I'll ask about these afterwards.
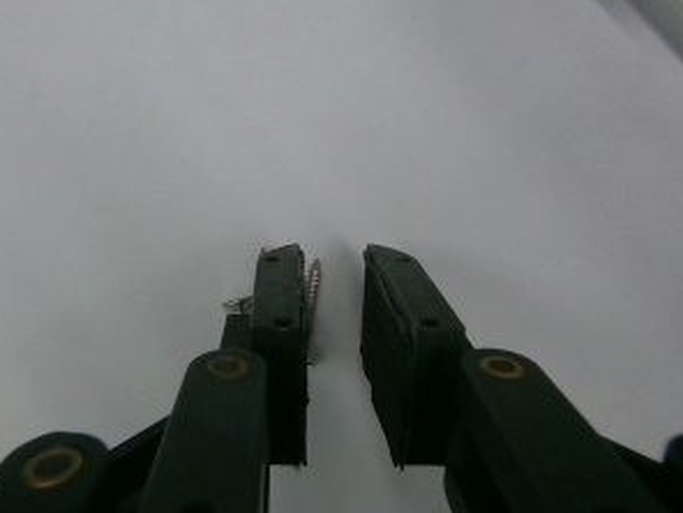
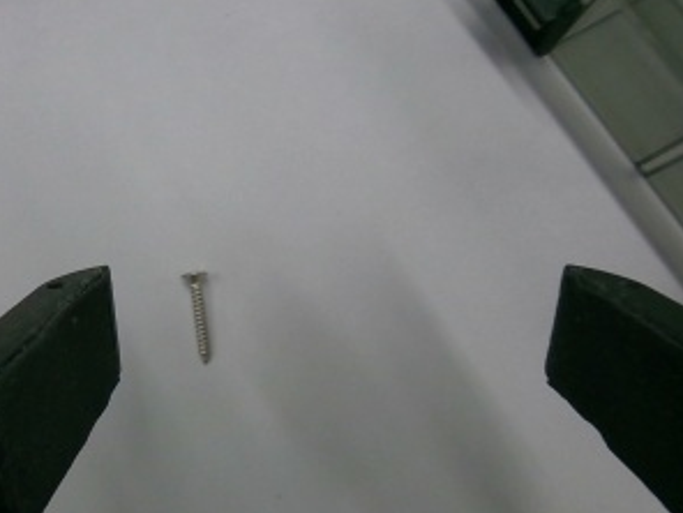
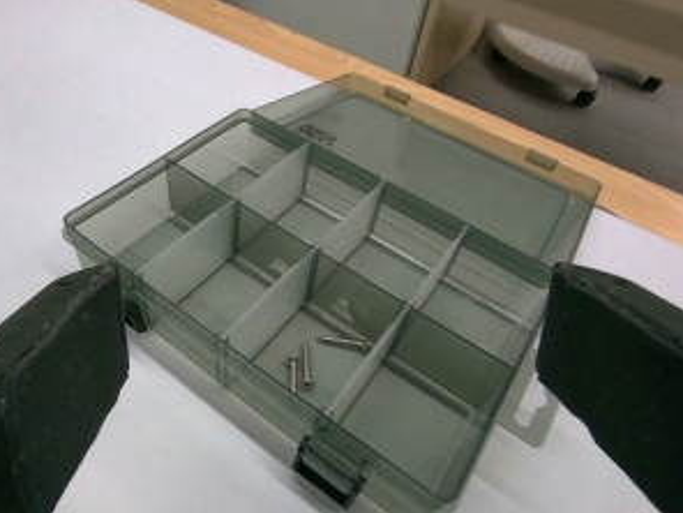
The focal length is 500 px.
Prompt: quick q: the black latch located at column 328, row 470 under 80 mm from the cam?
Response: No.

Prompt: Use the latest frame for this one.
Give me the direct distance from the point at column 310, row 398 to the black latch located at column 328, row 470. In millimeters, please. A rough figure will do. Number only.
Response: 44

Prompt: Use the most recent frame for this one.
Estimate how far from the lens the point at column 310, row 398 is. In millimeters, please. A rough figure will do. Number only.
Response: 219

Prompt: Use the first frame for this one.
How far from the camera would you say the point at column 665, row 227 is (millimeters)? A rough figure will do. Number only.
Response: 122

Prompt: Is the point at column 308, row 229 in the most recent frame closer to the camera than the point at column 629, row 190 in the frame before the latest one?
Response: No.

